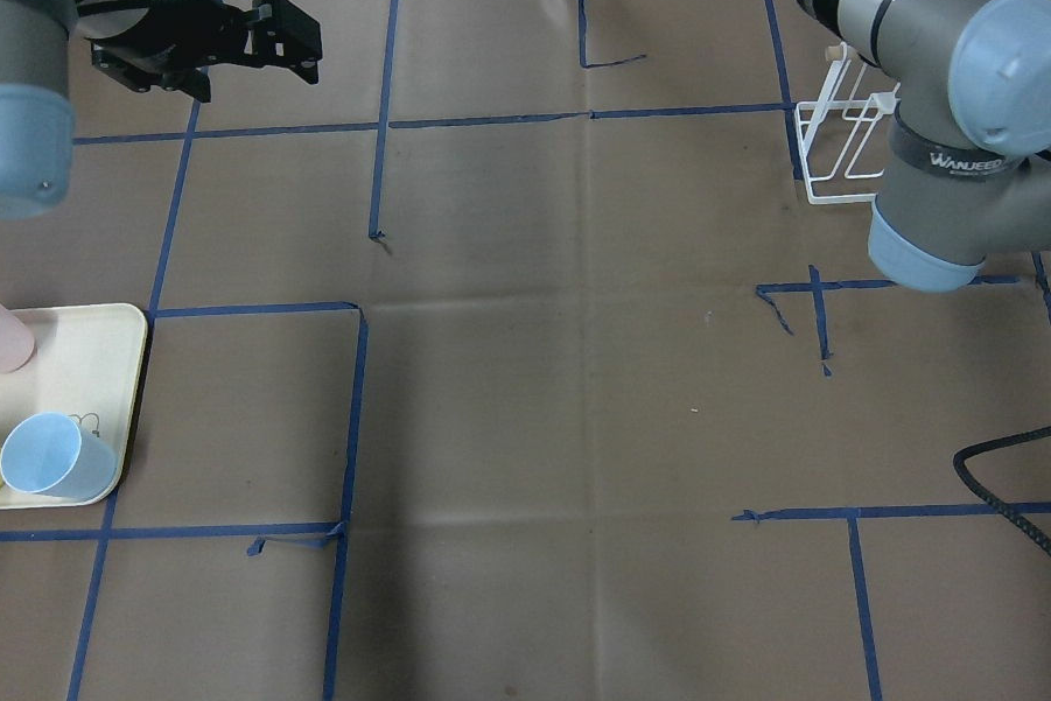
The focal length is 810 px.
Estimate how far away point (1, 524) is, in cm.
81.8
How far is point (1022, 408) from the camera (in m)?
0.806
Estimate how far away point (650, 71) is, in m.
1.003
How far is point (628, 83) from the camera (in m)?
0.998
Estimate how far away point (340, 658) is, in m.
0.746
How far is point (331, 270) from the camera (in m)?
0.912
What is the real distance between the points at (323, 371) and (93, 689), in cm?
35.3
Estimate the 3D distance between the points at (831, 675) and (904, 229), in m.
0.425
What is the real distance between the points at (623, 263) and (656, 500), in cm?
26.2
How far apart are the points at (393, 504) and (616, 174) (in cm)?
44.2
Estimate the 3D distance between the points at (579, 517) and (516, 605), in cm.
10.0
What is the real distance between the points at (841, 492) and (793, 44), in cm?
55.0
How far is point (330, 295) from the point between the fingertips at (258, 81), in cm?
30.4
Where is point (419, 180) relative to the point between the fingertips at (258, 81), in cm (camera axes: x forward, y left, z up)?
30.7, -7.1, -3.1
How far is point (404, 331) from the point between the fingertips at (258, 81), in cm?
31.9
